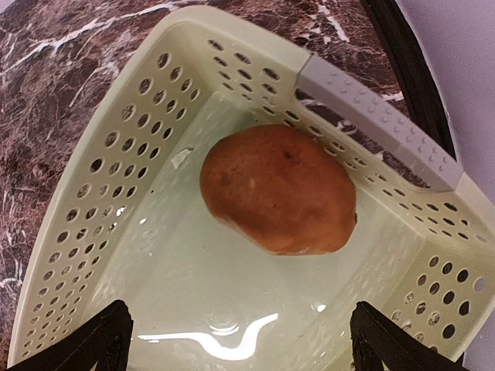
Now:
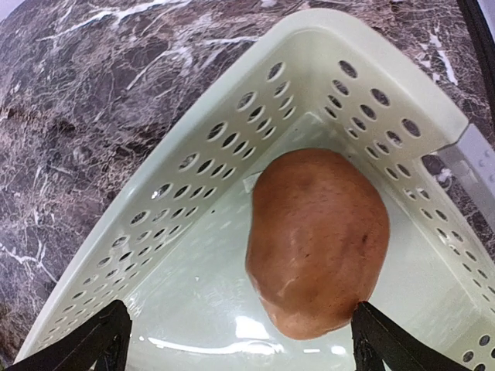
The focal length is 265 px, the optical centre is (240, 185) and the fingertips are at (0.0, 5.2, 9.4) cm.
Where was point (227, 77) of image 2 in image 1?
[125, 71]
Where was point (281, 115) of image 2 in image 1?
[186, 97]
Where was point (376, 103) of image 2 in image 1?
[243, 64]
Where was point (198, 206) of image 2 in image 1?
[137, 186]
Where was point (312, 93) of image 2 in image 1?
[207, 73]
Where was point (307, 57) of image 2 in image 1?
[187, 45]
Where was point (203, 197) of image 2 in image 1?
[138, 176]
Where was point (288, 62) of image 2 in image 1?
[173, 52]
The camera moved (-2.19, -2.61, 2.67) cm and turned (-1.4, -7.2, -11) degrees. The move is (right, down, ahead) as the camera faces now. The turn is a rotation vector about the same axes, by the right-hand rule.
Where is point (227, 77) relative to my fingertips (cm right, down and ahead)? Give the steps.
Same point in image 1: (125, 71)
Lens distortion: too large to triangulate
Depth ≈ 7.5 cm
Right of the camera = (x − centre x) × depth ÷ focal length = (227 − 240) × 7.5 ÷ 265 = -0.4 cm
Down from the camera = (y − centre y) × depth ÷ focal length = (77 − 185) × 7.5 ÷ 265 = -3.1 cm
Offset = (right, down, depth) − fingertips = (-0.4, -3.1, 7.5) − (0.0, 5.2, 9.4) = (-0.4, -8.3, -1.9) cm
Would the fingertips close on that exact spot? no
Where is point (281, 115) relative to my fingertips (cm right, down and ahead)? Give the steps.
Same point in image 1: (186, 97)
Lens distortion: small
With the camera's turn undone = (186, 97) rotated by (1.4, 7.2, 11) degrees = (238, 86)
Parallax in x = 238 − 281 = -43 px
Pixels from centre = 238 − 240 = -2 px
Depth = (focal length × move right − pixels from centre × move ahead) ÷ parallax = (265 × (-2.19) − (-2) × 2.67) ÷ (-43) = (-580.35 − (-5.34)) ÷ (-43) = -575.01 ÷ (-43) = 13.4 cm
Right of the camera ≈ 2.1 cm
Down from the camera ≈ -3.7 cm
Offset = (right, down, depth) − fingertips = (2.1, -3.7, 13.4) − (0.0, 5.2, 9.4) = (2.1, -8.9, 4.0) cm
Would the fingertips close on that exact spot? no
